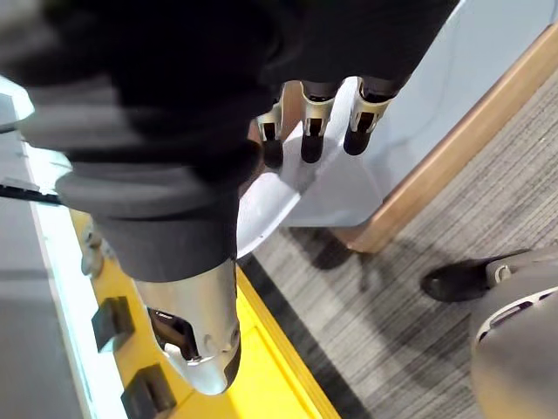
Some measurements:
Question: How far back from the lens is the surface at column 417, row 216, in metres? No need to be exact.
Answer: I'd estimate 0.59 m.

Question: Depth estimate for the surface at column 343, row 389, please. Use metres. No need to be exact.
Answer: I'd say 0.61 m.

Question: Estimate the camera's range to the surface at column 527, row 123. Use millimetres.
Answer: About 509 mm from the camera.

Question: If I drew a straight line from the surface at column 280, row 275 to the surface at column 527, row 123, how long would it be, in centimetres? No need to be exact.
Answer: About 64 cm, straight-line.

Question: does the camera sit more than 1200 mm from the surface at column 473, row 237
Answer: No

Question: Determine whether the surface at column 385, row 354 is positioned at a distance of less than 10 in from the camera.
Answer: No

